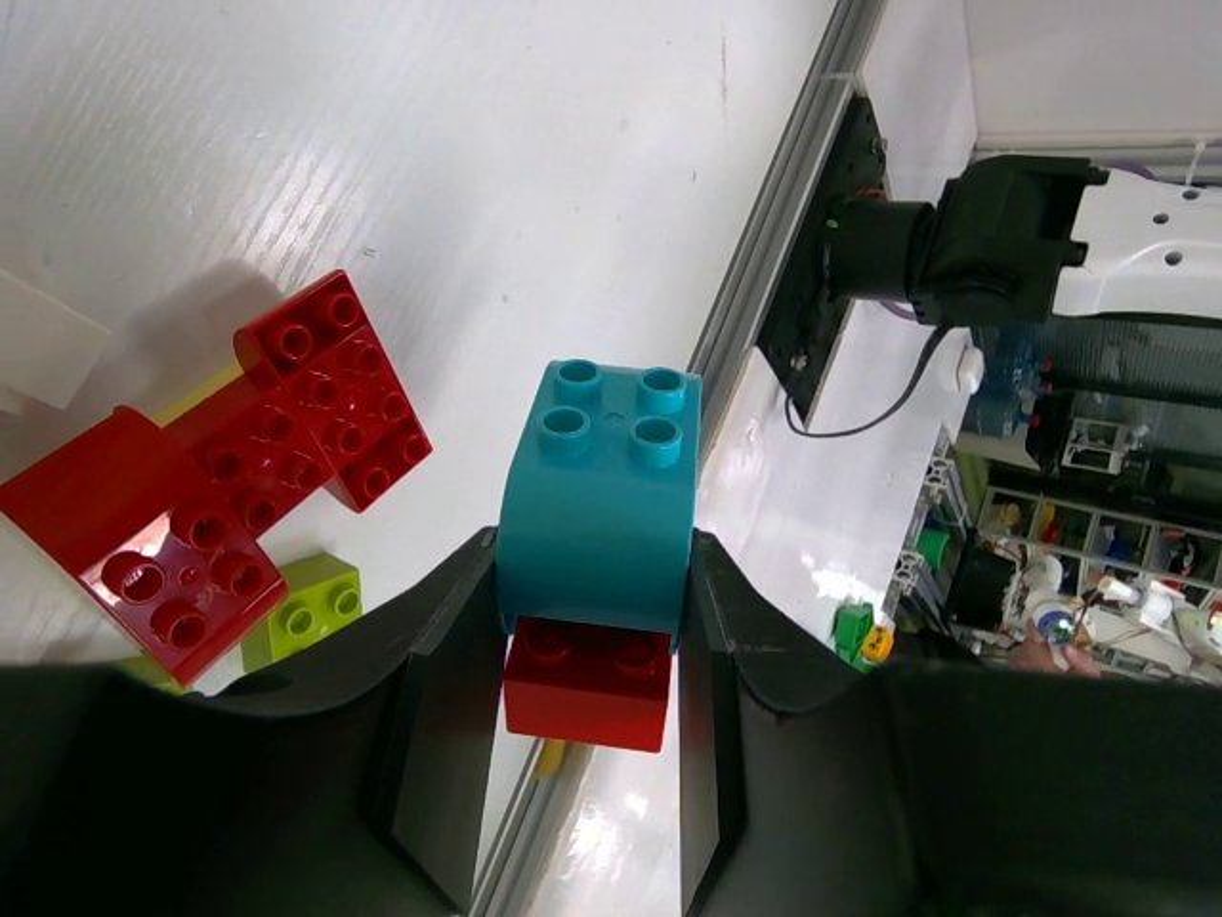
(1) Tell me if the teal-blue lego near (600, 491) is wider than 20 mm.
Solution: Yes.
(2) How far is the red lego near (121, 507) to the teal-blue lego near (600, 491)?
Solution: Approximately 103 mm.
